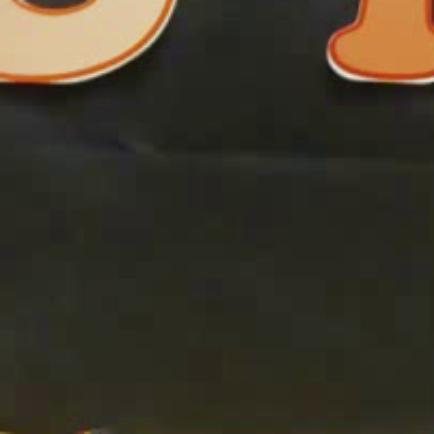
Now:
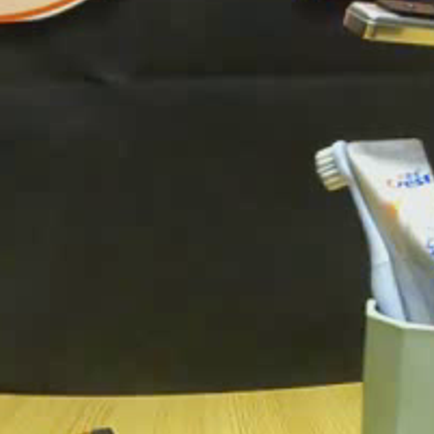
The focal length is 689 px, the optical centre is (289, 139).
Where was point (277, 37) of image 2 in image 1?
[305, 118]
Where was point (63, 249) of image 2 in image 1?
[81, 307]
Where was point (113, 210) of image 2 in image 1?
[132, 273]
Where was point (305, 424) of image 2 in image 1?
out of view
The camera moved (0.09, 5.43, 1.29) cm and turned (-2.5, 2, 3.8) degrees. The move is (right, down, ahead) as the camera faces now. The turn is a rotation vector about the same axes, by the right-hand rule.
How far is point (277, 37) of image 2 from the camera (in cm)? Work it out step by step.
Match in image 1: (305, 118)
Lens distortion: too large to triangulate
Estimated depth: about 64.6 cm
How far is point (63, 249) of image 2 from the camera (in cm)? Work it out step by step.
Match in image 1: (81, 307)
Lens distortion: too large to triangulate
Estimated depth: about 63.7 cm
